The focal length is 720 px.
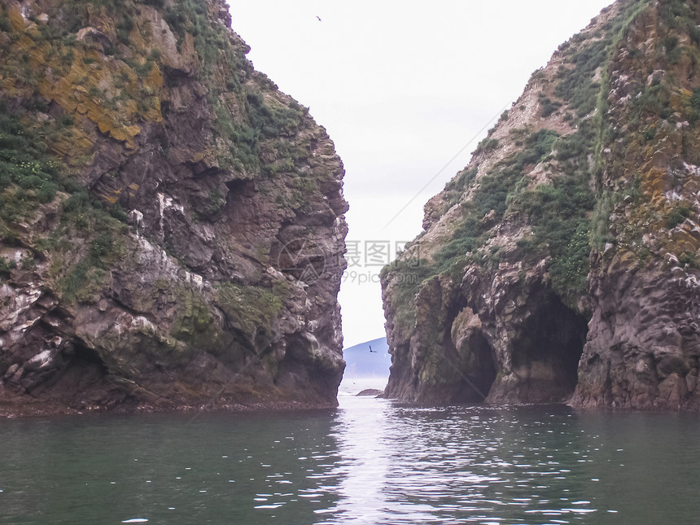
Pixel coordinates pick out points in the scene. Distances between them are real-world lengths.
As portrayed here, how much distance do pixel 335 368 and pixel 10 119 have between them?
1301 inches

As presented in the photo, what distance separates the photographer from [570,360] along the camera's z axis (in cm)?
6112

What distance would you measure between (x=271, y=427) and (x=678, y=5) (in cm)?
4040

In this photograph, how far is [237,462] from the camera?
21.0 metres

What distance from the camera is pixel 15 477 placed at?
17.0 m

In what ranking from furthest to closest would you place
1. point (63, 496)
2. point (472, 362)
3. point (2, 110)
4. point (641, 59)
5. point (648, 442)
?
point (472, 362) → point (641, 59) → point (2, 110) → point (648, 442) → point (63, 496)

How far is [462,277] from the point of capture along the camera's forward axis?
7044cm

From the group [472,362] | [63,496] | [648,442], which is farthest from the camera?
[472,362]

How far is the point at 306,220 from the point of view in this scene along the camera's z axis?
6400cm

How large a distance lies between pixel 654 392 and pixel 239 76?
153 feet

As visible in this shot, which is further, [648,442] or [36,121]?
[36,121]

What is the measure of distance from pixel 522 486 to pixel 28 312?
30134mm

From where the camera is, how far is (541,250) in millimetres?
60688

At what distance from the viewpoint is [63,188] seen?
141 ft

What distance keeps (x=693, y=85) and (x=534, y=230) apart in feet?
61.1

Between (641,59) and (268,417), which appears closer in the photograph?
(268,417)

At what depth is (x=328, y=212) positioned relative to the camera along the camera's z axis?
213 ft

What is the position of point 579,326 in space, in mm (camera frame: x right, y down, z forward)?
(19088, 5338, 59406)

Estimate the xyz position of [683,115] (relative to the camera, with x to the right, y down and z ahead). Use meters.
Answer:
(21.77, -9.62, 46.75)

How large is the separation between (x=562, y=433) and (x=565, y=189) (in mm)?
39441

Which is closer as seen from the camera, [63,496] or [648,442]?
[63,496]

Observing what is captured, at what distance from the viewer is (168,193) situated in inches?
2099

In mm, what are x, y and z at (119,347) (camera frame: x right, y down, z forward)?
(-13714, 5031, 42531)
